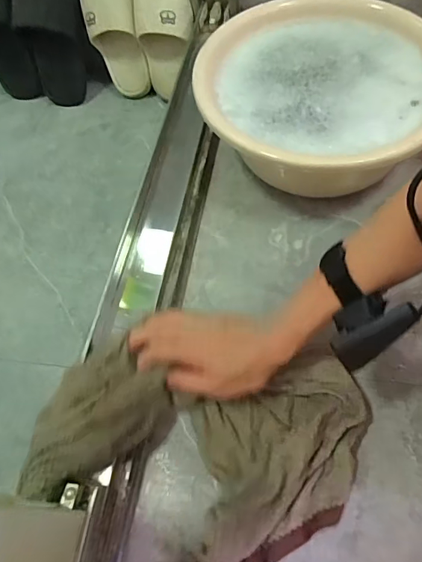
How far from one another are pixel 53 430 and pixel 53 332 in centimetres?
24.9

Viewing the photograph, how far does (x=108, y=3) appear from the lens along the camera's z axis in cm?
69.4

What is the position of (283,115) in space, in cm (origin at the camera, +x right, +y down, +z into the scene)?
(8.5, -19.4, 49.3)

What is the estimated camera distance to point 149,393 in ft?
1.366

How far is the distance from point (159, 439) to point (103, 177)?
46.1 cm

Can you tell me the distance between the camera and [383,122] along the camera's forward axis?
0.462m

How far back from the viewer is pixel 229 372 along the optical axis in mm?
403

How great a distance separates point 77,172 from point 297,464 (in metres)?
0.580

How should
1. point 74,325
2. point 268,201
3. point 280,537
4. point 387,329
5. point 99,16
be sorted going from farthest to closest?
1. point 99,16
2. point 74,325
3. point 268,201
4. point 280,537
5. point 387,329

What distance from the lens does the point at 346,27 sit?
543mm

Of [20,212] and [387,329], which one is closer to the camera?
[387,329]

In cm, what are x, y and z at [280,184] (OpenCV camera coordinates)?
(9.0, -12.6, 55.2)

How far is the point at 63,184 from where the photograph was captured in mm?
754

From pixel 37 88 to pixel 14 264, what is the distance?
0.396m

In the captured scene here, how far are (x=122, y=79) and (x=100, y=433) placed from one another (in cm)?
65.1

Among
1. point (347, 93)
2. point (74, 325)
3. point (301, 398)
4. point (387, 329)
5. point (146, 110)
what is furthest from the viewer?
point (146, 110)

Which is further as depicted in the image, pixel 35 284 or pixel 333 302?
pixel 35 284

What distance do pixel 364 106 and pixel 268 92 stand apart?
0.116m

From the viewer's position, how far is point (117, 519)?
1.347 feet

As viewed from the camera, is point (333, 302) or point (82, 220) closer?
point (333, 302)

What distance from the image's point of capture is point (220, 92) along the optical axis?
51.9 cm

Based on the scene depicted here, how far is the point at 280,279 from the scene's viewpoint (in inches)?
19.79

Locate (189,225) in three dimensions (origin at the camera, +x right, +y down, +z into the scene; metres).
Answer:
(-0.025, -0.070, 0.538)
